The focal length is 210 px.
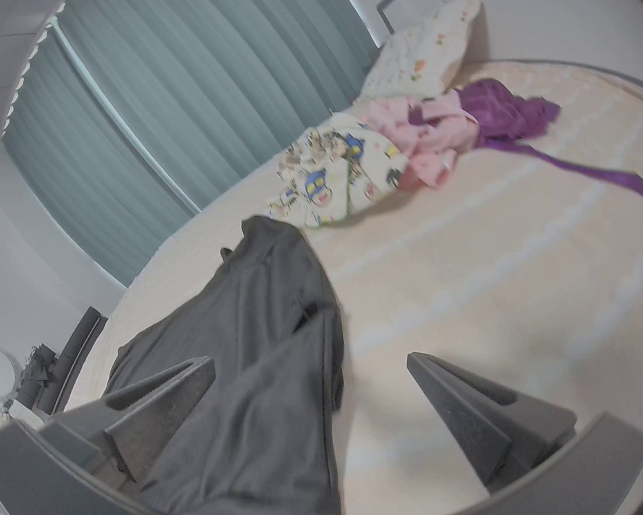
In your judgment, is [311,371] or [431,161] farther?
[431,161]

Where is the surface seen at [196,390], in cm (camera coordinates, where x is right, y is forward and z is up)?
(-4.9, 6.8, -5.4)

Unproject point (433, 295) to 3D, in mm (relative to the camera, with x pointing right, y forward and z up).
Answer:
(83, 147, -28)

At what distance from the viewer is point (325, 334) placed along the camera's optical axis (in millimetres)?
166

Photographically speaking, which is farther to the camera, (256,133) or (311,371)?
(256,133)

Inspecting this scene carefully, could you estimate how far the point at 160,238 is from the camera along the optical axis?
167.8 cm

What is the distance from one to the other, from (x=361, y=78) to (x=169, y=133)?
4.691ft

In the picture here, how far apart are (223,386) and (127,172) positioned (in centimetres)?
201.2

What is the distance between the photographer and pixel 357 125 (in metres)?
0.269

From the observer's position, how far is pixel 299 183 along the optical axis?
32.6 cm

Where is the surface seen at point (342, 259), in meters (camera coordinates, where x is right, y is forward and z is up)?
(0.023, 0.226, -0.002)

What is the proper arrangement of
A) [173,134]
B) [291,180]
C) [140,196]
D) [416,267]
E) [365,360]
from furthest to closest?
[140,196] > [173,134] > [291,180] > [416,267] > [365,360]

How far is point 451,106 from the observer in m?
0.234

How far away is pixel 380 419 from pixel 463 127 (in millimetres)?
322

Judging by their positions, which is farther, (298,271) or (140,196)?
(140,196)

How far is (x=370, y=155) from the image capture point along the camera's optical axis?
0.773ft

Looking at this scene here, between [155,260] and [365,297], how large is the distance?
50.98 inches

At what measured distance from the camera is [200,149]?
4.244 feet

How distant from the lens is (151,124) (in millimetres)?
1091

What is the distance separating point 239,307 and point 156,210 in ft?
6.203

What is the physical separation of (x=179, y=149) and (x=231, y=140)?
16.57 inches

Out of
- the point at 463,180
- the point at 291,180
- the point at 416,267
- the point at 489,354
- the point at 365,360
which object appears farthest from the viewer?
the point at 291,180

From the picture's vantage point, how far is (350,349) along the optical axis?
15.2cm
